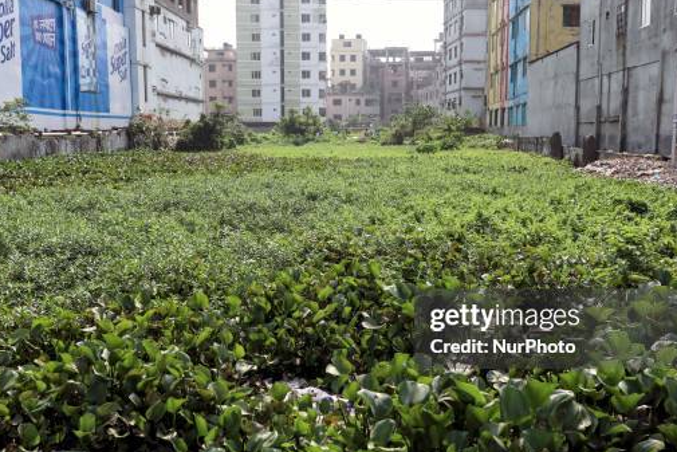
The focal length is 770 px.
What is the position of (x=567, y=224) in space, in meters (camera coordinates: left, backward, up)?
(-2.69, -8.99, 0.02)

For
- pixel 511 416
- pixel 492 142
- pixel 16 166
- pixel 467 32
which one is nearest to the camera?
pixel 511 416

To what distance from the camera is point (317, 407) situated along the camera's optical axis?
3510mm

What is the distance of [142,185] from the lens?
47.9 feet

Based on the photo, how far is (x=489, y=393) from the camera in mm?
3129

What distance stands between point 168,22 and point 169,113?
509cm

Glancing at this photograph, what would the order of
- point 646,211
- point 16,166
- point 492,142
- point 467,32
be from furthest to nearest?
point 467,32 > point 492,142 > point 16,166 > point 646,211

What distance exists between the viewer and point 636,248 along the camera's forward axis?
6807 millimetres

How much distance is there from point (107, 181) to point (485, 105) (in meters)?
41.2

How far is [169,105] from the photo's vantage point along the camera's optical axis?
4203cm

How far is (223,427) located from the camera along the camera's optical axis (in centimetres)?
325

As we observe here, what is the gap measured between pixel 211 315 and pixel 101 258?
9.31 ft

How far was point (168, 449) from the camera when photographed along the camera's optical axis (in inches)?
137

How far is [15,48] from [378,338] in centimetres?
2167

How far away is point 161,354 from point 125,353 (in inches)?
7.3

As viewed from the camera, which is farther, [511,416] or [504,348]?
[504,348]

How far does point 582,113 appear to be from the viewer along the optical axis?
88.4ft

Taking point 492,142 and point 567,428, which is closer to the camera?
point 567,428

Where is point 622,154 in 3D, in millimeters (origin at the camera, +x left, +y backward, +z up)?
(-7909, -21355, 1976)

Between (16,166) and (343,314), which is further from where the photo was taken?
(16,166)

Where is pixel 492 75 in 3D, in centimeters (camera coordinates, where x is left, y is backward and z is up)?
(-1014, -5056, 987)

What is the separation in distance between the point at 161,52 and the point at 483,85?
2848cm

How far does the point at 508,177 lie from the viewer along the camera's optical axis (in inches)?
643
